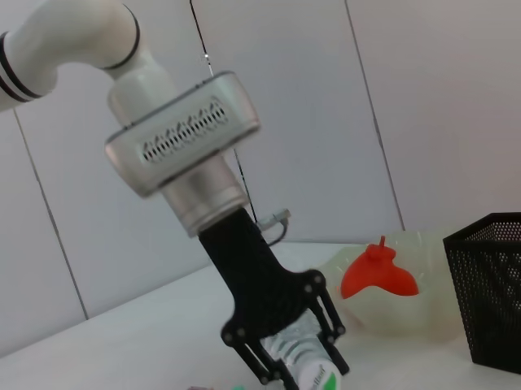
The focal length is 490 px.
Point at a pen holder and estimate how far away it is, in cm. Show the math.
Pixel: (488, 292)
Edges: (481, 218), (481, 365)
Size in the image = 365 - 218 = 147 px
Real size ≈ 12.1 cm
Depth = focal length * real size / size in the image = 490 * 12.1 / 147 = 40.3 cm
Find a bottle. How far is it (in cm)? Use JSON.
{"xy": [310, 374], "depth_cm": 38.8}
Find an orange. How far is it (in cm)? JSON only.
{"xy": [378, 273], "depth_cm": 55.1}
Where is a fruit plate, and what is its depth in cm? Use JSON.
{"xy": [407, 313], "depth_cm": 47.5}
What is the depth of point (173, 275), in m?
1.01
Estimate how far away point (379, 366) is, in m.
0.46
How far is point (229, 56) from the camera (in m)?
1.00
